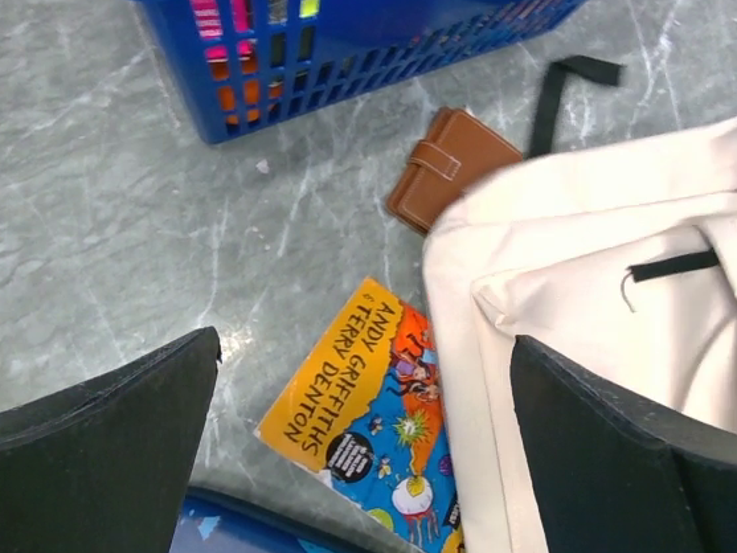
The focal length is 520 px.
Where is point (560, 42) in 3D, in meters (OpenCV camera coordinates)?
(0.175, -0.213, 0.467)

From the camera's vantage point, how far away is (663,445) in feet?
0.233

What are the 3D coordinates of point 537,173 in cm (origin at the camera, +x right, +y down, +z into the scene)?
(10.9, -6.6, 32.9)

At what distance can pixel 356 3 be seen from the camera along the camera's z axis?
0.851 feet

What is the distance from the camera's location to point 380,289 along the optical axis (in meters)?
0.363

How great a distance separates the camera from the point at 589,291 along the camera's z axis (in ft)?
1.071

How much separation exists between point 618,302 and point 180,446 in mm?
291

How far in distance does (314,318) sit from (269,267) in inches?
1.89

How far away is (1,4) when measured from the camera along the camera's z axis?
1.213ft

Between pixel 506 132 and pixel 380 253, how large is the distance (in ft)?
0.512

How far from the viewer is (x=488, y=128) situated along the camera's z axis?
0.414 m

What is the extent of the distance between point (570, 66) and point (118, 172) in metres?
0.389

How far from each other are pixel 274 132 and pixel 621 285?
0.267 meters

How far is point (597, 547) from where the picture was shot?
0.086 meters

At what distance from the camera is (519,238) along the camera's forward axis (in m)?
0.325

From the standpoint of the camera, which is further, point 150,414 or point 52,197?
point 52,197

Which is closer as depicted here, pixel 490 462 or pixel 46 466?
pixel 46 466

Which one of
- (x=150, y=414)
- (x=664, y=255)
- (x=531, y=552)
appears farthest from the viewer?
(x=664, y=255)

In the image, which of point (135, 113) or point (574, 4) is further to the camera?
point (574, 4)

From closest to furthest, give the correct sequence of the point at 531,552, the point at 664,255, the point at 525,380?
the point at 525,380 < the point at 531,552 < the point at 664,255

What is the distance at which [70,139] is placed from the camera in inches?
14.21

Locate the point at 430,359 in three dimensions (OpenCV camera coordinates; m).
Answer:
(0.043, 0.058, 0.360)

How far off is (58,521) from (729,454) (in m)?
0.096
